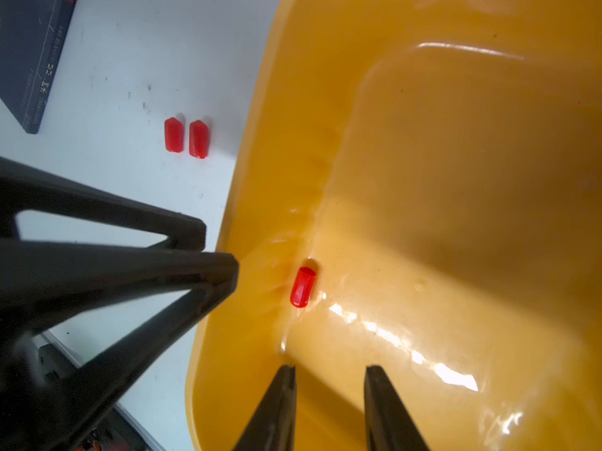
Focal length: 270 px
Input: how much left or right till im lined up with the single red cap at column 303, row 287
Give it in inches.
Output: 0.5 in to the left
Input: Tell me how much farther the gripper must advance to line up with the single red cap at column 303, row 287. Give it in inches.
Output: 2.8 in
